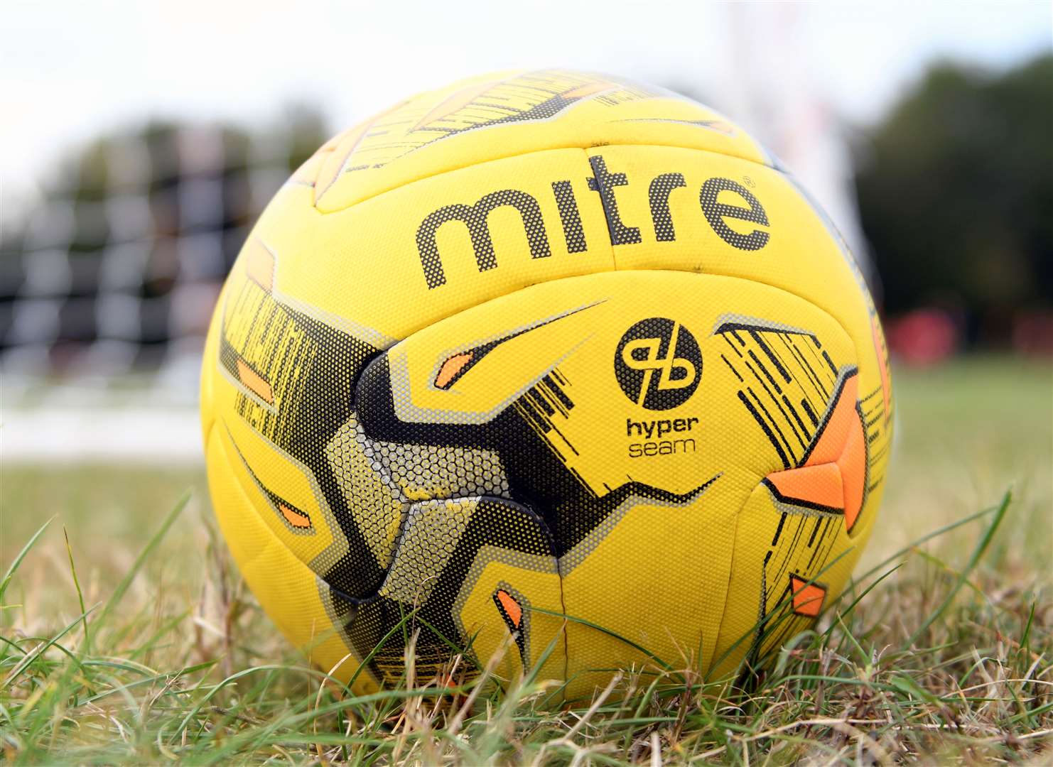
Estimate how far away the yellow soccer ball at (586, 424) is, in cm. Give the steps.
Edge pixels: (200, 386), (890, 386)
True size ~ 17.9 cm
Size in the image = 890 - 200 = 690 px
Focal length ~ 2600 px
Depth = focal length * true size / size in the image = 2600 * 17.9 / 690 = 67.4 cm
